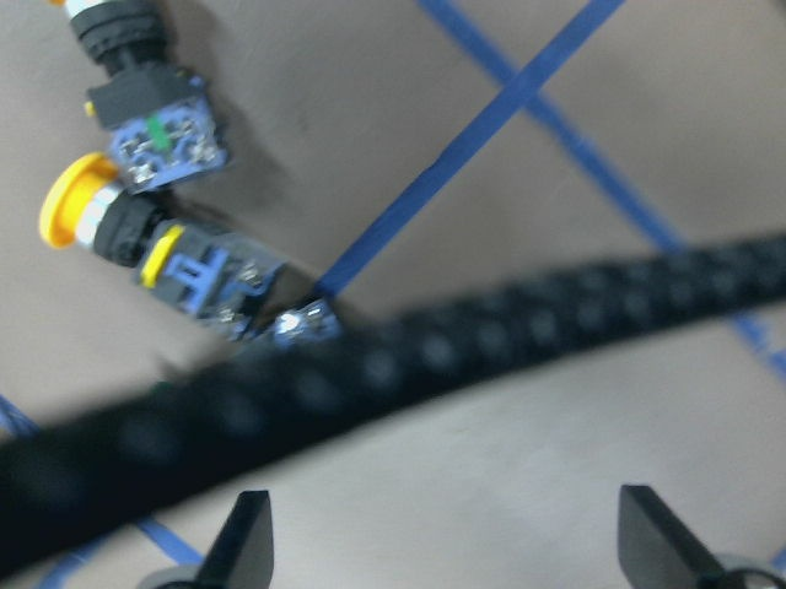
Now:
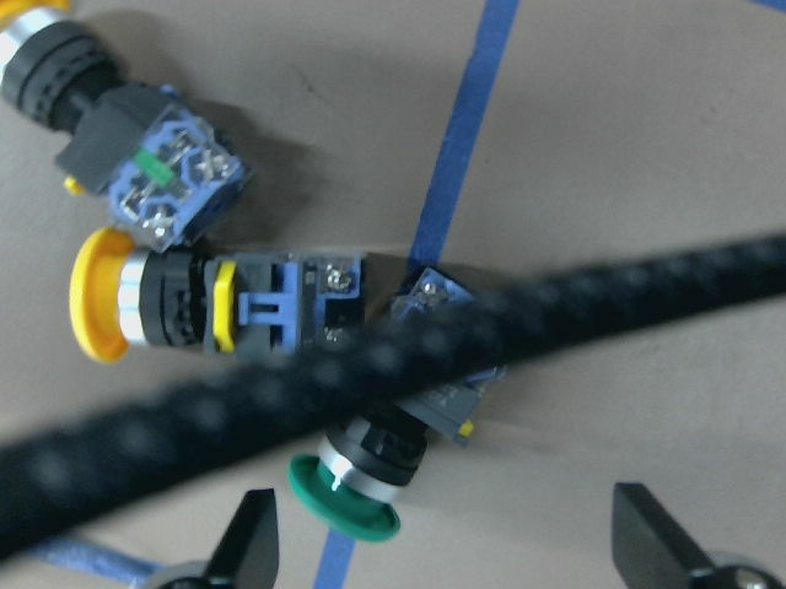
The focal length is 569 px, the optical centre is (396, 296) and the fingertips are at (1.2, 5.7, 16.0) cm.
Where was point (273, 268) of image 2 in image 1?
[208, 247]
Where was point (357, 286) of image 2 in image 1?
[265, 286]
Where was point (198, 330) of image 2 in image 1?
[133, 260]
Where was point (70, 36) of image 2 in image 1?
[144, 10]
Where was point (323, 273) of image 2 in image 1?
[244, 267]
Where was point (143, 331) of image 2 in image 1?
[92, 240]
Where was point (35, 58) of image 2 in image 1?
[109, 15]
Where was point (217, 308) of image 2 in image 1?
[154, 256]
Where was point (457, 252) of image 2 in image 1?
[354, 294]
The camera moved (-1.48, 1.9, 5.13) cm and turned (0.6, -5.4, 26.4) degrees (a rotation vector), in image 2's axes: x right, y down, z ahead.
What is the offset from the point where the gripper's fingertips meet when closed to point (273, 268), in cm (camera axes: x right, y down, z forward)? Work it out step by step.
Match in image 1: (208, 247)
Lens distortion: small
Without the rotation = (208, 247) rotated by (-0.6, 5.4, -26.4) degrees = (263, 328)
Shift in y = 328 - 268 = 60 px
Pixels from centre = 328 - 296 = 32 px
Depth = (focal length * move down - pixels from centre * move ahead) / shift = (569 * 1.9 - 32 * 5.13) / 60 = (1081.1 - 164.16) / 60 = 916.94 / 60 = 15.3 cm
Right of the camera = (x - centre x) * depth / focal length = (273 - 396) * 15.3 / 569 = -3.3 cm
Down from the camera = (y - centre y) * depth / focal length = (268 - 296) * 15.3 / 569 = -0.8 cm
From the fingertips = (right, down, depth) - fingertips = (-3.3, -0.8, 15.3) - (1.2, 5.7, 16.0) = (-4.5, -6.5, -0.7) cm
If I closed now, would that point be between the fingertips? no
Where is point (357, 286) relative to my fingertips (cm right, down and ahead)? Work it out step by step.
Match in image 1: (265, 286)
Lens distortion: small
Without the rotation = (265, 286) rotated by (-0.6, 5.4, -26.4) degrees = (329, 338)
Shift in y = 338 - 286 = 52 px
Pixels from centre = 338 - 296 = 42 px
Depth = (focal length * move down - pixels from centre * move ahead) / shift = (569 * 1.9 - 42 * 5.13) / 52 = (1081.1 - 215.46) / 52 = 865.64 / 52 = 16.6 cm
Right of the camera = (x - centre x) * depth / focal length = (357 - 396) * 16.6 / 569 = -1.1 cm
Down from the camera = (y - centre y) * depth / focal length = (286 - 296) * 16.6 / 569 = -0.3 cm
From the fingertips = (right, down, depth) - fingertips = (-1.1, -0.3, 16.6) - (1.2, 5.7, 16.0) = (-2.3, -6.0, 0.6) cm
If I closed now, would that point be between the fingertips? no
